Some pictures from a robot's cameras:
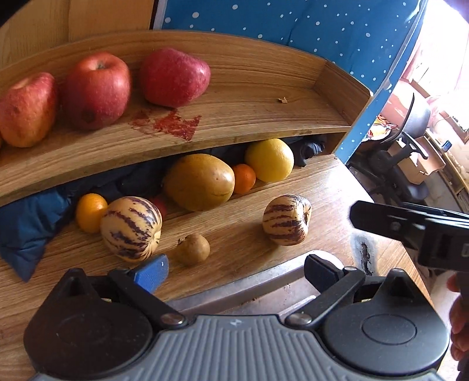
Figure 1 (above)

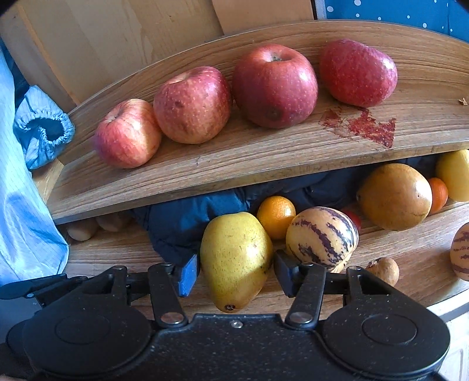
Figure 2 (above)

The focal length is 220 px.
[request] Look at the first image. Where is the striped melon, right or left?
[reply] left
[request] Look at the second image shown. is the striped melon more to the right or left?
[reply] right
